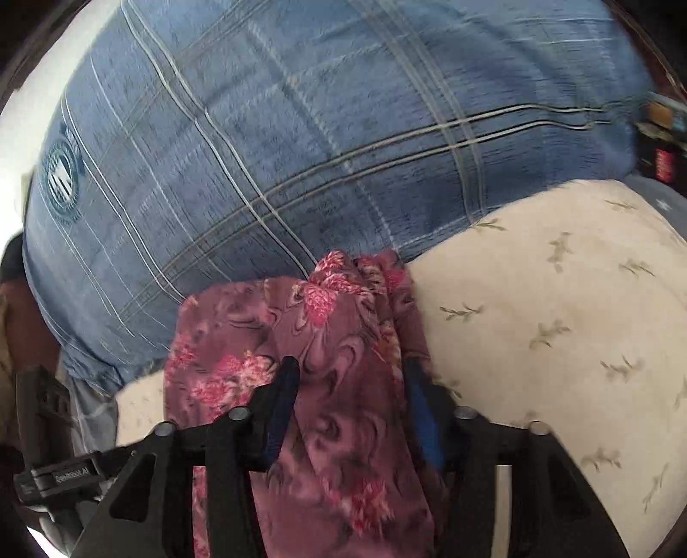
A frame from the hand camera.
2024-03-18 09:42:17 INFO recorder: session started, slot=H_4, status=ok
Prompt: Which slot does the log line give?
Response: The log line gives the slot as H_4.

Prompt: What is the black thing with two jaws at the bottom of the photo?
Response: A gripper

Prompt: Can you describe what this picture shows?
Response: A black gripper is in front of a dark pink floral cloth, with a cream fabric patterned with small sprigs and a large blue denim-look cushion behind it.

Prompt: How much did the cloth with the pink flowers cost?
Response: The photo doesn't show what the cloth cost, so I can't tell.

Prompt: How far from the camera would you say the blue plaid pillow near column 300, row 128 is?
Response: The blue plaid pillow near column 300, row 128 sits about 0.150 m away.

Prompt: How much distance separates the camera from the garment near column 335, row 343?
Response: Looks like 0.116 m.

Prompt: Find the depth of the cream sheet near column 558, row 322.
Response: 0.097 m.

